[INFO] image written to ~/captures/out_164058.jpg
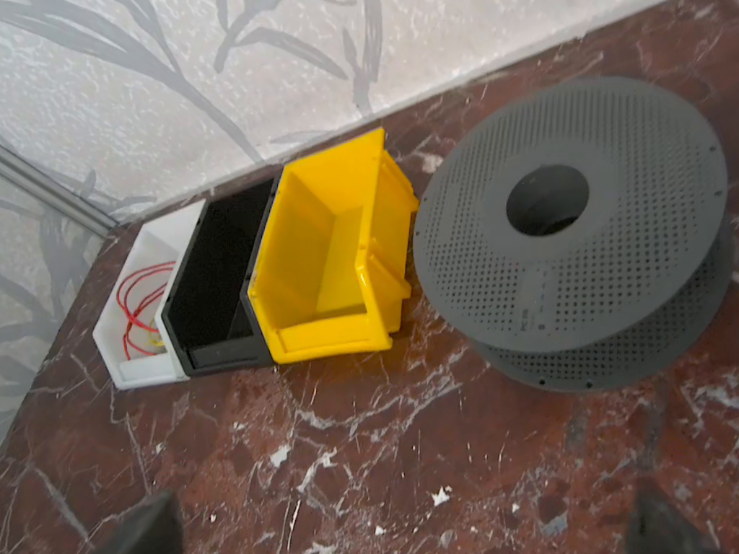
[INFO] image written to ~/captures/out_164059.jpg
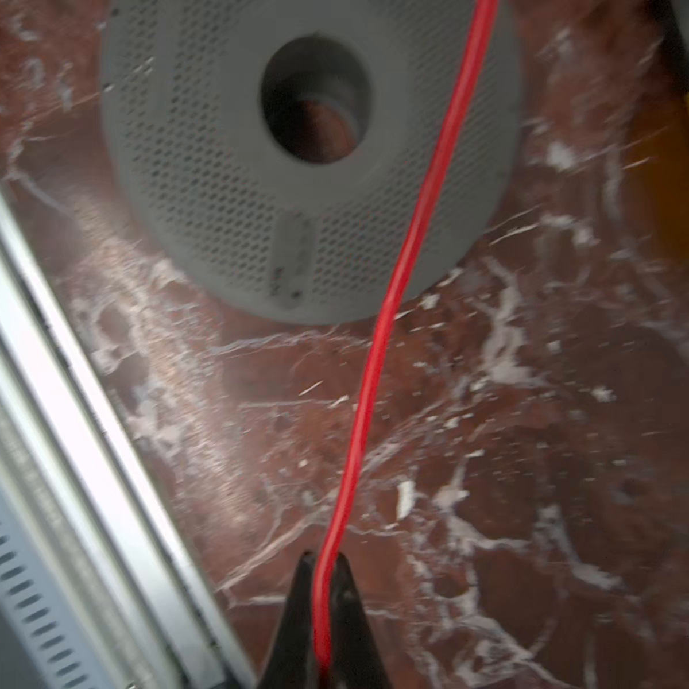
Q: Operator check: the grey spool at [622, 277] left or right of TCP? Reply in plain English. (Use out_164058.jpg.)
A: Right!
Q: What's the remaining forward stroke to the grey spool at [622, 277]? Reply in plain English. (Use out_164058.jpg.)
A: The grey spool at [622, 277]: 167 mm.
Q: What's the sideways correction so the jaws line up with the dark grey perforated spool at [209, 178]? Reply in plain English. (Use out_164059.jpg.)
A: Probably 48 mm left.
